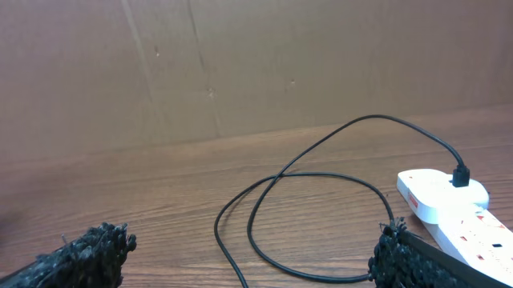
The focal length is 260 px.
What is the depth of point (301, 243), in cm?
31.7
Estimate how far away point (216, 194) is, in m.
0.443
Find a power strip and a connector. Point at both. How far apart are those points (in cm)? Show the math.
Power strip: at (473, 237), depth ≈ 25.6 cm
Connector: at (462, 172), depth ≈ 26.7 cm
Offset in the image plane ≈ 6.3 cm
Depth offset = 26.7 − 25.6 = 1.1 cm
Total distance = √(offset in the image plane² + depth offset²) = √(6.3² + 1.1²) = 6.4 cm
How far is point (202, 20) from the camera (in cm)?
54.8
